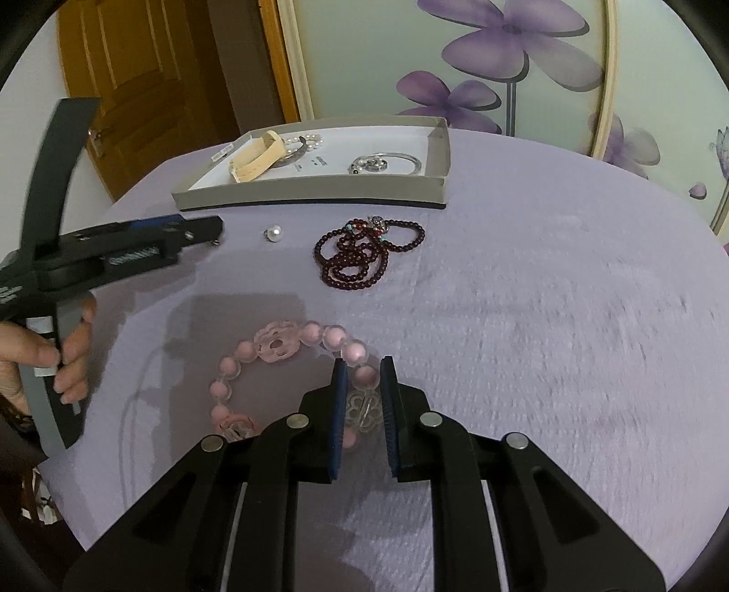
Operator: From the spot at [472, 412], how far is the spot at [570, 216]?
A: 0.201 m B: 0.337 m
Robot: A
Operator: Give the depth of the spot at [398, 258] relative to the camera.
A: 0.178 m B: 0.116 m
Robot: A
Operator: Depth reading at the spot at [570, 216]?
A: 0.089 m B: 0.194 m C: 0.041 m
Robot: B
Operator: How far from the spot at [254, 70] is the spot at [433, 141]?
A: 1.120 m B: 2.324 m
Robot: B
